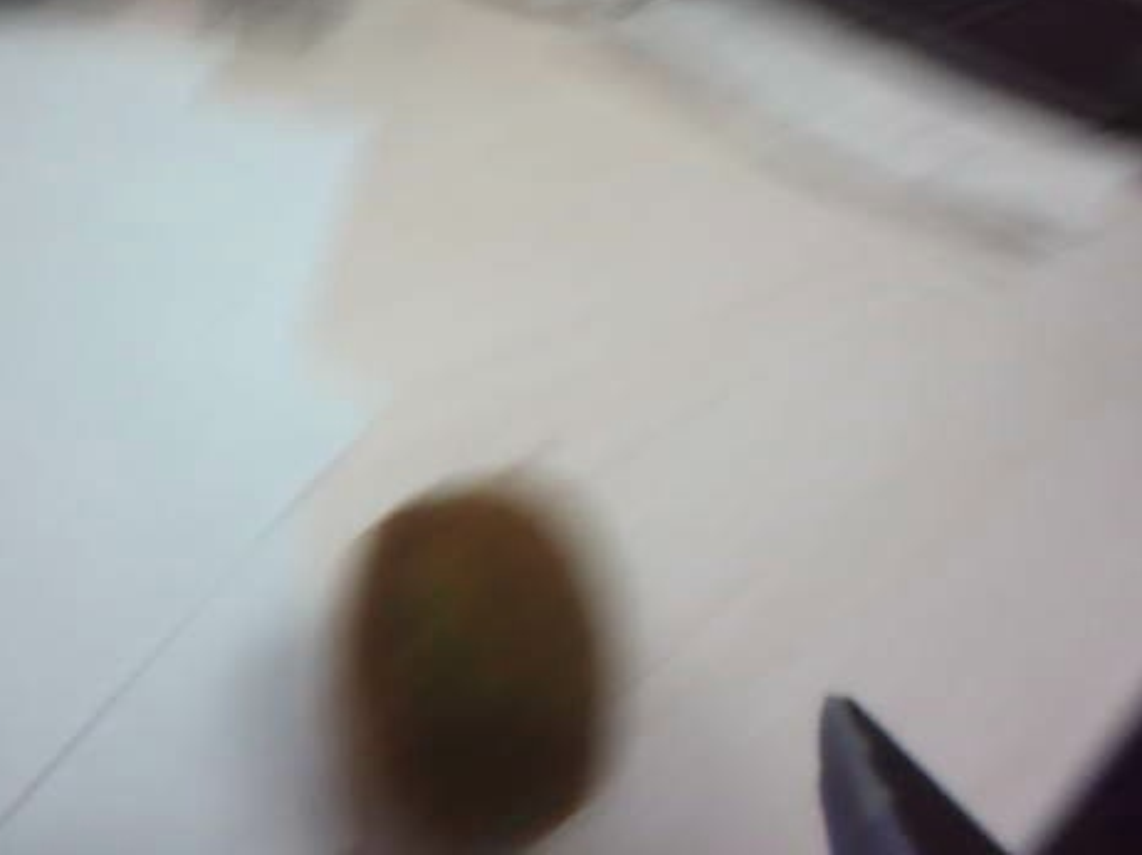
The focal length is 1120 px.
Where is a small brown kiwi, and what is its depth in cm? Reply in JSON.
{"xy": [475, 656], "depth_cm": 20.7}
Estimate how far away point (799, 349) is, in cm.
40.0
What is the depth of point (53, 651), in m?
0.247
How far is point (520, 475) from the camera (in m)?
0.319
